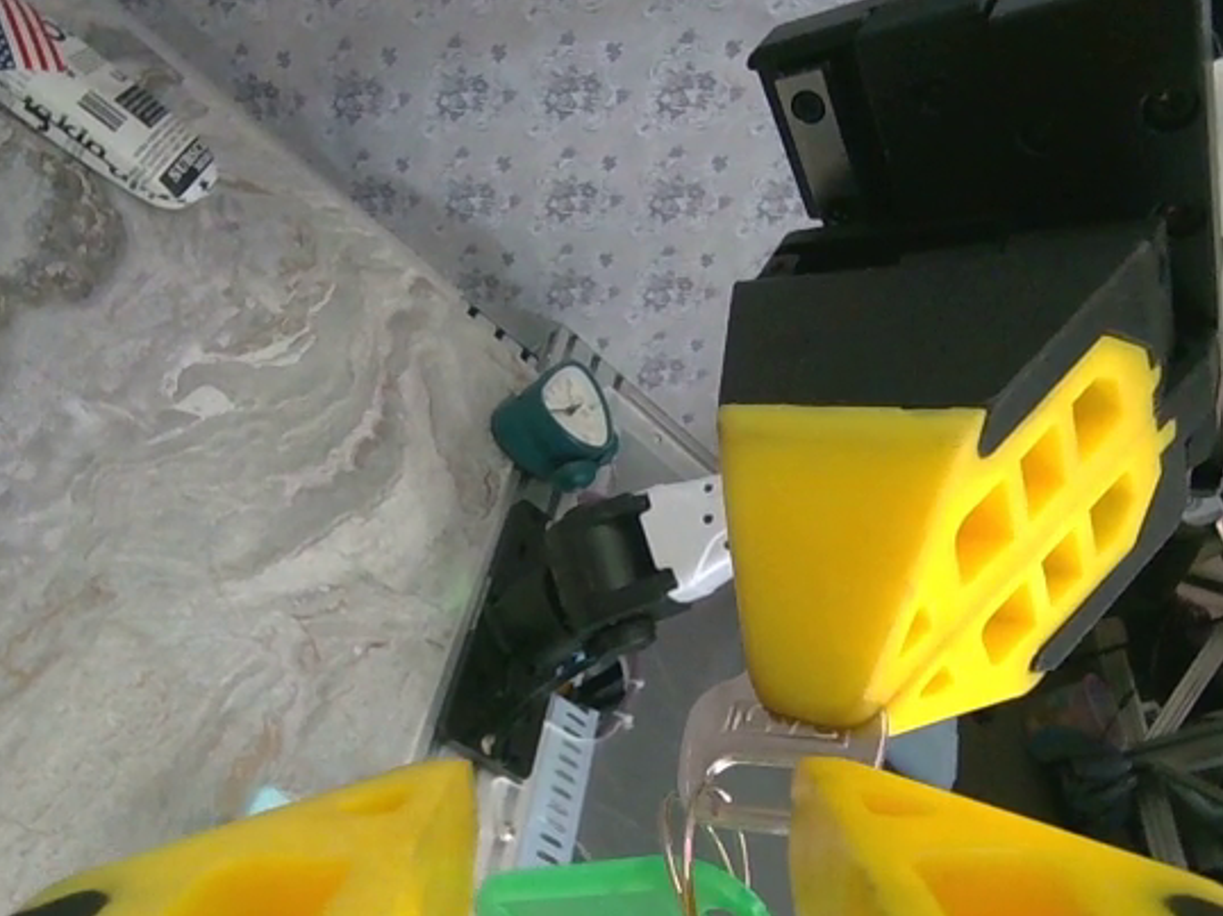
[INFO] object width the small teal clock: 3.5 inches
